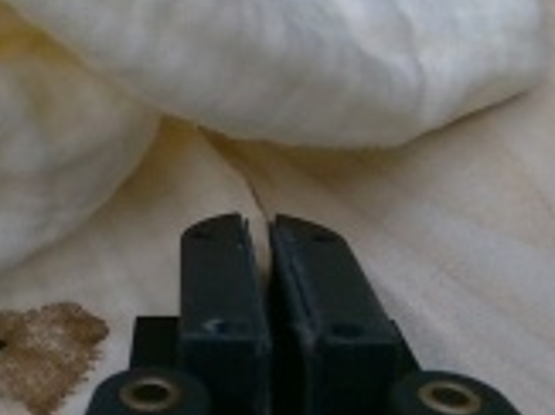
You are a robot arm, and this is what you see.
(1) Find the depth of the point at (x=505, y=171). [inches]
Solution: Approximately 5 inches
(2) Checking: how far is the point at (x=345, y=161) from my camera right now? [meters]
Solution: Approximately 0.13 meters
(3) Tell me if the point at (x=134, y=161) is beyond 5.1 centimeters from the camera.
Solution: Yes
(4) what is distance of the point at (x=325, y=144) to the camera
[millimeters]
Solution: Approximately 99 millimeters
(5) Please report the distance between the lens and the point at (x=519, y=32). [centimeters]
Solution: Approximately 11 centimeters
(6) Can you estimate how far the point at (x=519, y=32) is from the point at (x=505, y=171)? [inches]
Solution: Approximately 1 inch
